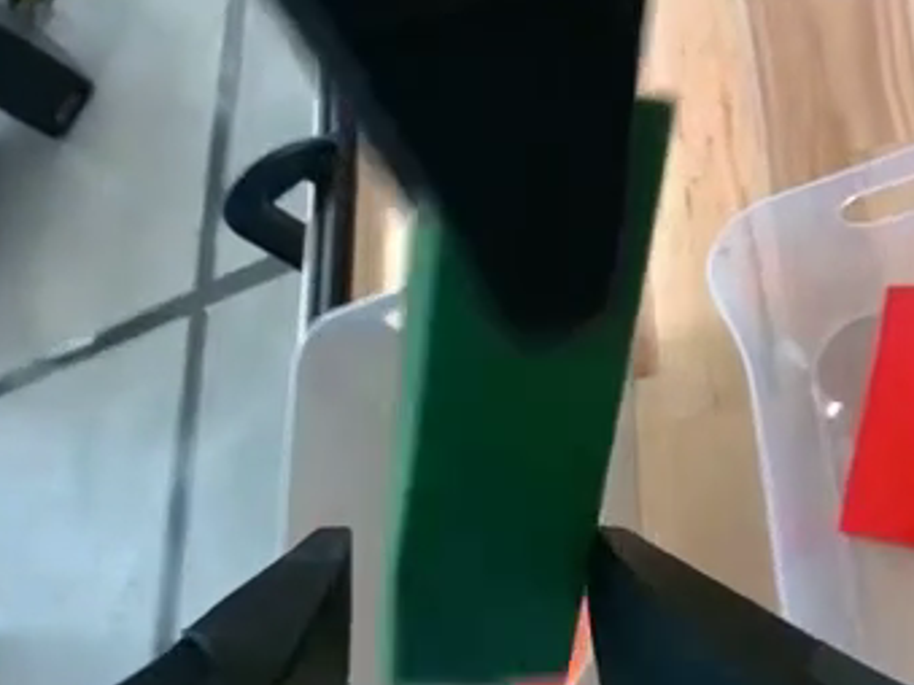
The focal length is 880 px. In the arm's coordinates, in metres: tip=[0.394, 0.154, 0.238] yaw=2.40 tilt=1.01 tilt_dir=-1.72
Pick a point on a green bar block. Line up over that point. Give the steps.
Green bar block: at (508, 416)
Going straight down, the gripper lands at: (483, 573)
Error right in the image: about 0.017 m
Error up in the image: about 0.010 m
Image right, in the arm's axes = (cos(yaw), sin(yaw)) = (cos(2.40), sin(2.40)) = (-0.737, 0.675)
Image up, in the arm's axes = (-sin(yaw), cos(yaw)) = (-0.675, -0.737)
Move = error right * image right + error up * image up = 0.017 * (-0.737, 0.675) + 0.010 * (-0.675, -0.737) = (-0.019, 0.004) m
New position = tip + move = (0.394, 0.154) + (-0.019, 0.004) = (0.375, 0.158) m
Length of the move = sqrt((-0.019)^2 + 0.004^2) = 0.019 m
Lined up before moving (within 0.02 m)? 0.019 < 0.02, so yes
